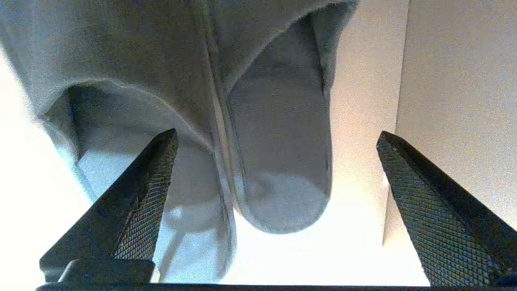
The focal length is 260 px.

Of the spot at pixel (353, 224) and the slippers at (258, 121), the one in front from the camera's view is the slippers at (258, 121).
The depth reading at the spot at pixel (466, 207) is 8 centimeters.
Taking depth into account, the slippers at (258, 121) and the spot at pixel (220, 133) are 3 centimeters apart.
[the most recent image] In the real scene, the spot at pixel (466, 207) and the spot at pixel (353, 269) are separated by 20 centimeters, point to point.
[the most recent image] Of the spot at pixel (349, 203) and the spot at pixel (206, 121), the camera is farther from the spot at pixel (349, 203).
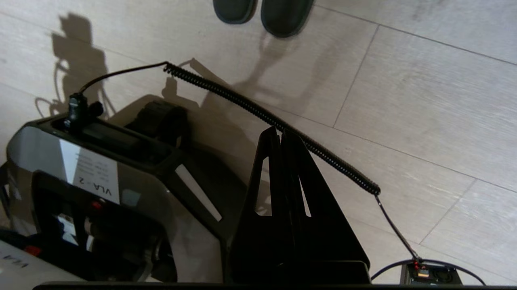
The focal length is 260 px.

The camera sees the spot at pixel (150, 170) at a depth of 38 centimeters.
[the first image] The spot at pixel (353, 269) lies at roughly 25 centimeters from the camera.
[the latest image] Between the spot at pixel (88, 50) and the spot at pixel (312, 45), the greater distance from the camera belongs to the spot at pixel (88, 50).
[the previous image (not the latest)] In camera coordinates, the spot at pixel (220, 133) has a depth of 19 centimeters.
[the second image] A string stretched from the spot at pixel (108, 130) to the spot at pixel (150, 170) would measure 13 centimeters.
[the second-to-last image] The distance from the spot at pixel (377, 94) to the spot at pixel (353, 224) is 12 centimeters.
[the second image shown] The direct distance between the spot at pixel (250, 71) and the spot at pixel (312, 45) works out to 13 centimeters.
